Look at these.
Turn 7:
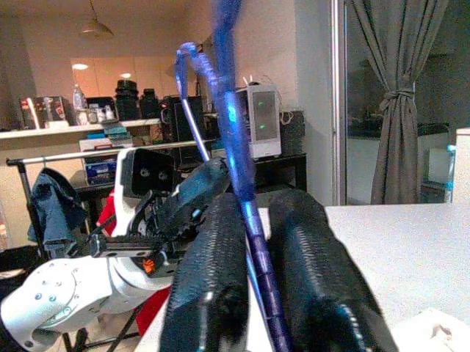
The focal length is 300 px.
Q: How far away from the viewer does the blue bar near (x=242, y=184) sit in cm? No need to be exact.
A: Close to 8 cm.
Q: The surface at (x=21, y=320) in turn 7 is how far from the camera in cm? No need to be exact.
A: Close to 24 cm.
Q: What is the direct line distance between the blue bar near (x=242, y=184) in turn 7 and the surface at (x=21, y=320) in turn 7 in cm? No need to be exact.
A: It comes to 27 cm.
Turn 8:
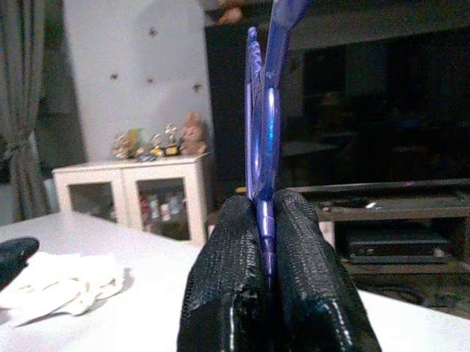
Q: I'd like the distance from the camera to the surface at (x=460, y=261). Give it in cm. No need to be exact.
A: I'd estimate 117 cm.
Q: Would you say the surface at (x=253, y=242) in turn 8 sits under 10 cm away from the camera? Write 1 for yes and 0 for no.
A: 1
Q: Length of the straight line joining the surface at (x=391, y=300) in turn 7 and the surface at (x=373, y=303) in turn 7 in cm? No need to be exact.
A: Around 51 cm, point to point.
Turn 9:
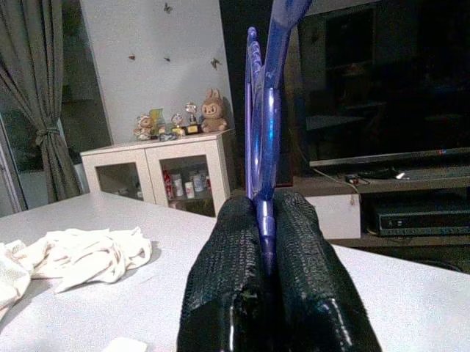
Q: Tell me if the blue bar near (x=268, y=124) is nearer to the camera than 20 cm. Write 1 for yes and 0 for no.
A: 1
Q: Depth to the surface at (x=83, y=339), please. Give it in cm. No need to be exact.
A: I'd say 42 cm.
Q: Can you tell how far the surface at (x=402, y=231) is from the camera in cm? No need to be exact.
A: Close to 118 cm.
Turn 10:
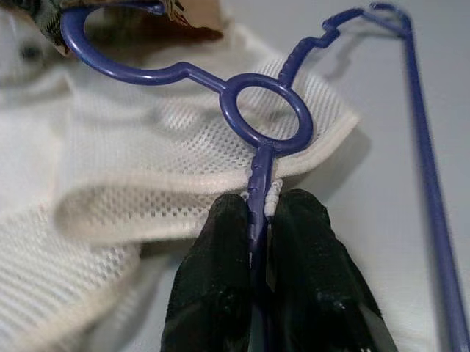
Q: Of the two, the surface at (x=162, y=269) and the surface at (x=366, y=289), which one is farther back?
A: That would be the surface at (x=162, y=269).
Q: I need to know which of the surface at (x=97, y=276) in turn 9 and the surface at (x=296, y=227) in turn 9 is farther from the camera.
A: Farther: the surface at (x=97, y=276) in turn 9
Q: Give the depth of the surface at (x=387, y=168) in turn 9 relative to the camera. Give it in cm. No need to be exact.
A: I'd say 130 cm.
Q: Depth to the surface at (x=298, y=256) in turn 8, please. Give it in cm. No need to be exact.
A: Maybe 6 cm.
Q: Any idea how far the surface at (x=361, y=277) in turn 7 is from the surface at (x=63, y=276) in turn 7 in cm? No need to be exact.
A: Best guess: 27 cm.
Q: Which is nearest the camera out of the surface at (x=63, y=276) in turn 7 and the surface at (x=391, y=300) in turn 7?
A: The surface at (x=63, y=276) in turn 7 is in front.
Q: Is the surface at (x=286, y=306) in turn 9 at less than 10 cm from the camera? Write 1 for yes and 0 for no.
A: 1
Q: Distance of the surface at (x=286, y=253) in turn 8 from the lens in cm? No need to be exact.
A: About 7 cm from the camera.
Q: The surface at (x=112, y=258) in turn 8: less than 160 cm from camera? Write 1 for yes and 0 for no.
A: 1
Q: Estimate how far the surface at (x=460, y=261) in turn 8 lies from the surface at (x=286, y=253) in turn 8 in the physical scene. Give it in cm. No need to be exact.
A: 145 cm
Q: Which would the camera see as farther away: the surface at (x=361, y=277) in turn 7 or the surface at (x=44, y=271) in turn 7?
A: It's the surface at (x=44, y=271) in turn 7.
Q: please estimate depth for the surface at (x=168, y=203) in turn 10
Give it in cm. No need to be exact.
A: Looks like 10 cm.
